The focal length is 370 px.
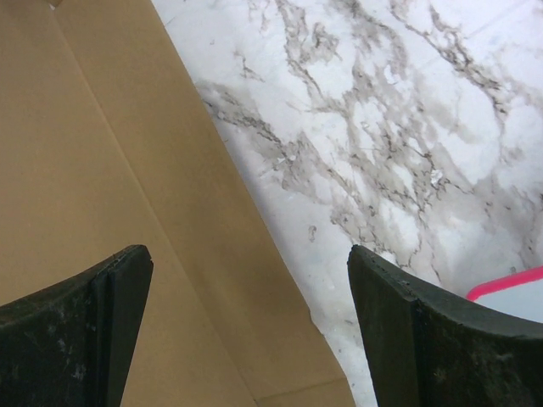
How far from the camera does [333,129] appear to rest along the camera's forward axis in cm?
28.8

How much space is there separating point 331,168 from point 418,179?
0.219ft

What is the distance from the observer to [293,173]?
0.29 m

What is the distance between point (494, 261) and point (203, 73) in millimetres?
267

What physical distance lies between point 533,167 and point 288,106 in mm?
191

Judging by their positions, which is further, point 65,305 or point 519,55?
point 519,55

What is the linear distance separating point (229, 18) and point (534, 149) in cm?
25.9

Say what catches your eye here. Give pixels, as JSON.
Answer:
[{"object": "cardboard", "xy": [27, 170]}]

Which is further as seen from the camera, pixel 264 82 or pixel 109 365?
pixel 264 82

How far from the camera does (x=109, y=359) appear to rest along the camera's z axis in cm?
10.6

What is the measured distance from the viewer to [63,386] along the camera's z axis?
0.272 feet

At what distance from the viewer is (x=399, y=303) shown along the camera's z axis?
94 mm

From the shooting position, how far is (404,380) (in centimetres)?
9.1

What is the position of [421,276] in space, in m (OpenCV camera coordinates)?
(0.112, 0.055, 0.279)

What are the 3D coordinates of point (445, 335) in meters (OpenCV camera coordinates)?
(0.034, 0.026, 0.072)

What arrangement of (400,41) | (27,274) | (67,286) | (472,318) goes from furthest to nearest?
(400,41)
(27,274)
(67,286)
(472,318)

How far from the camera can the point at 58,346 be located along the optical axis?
0.08 meters

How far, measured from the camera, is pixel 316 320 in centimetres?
28.1
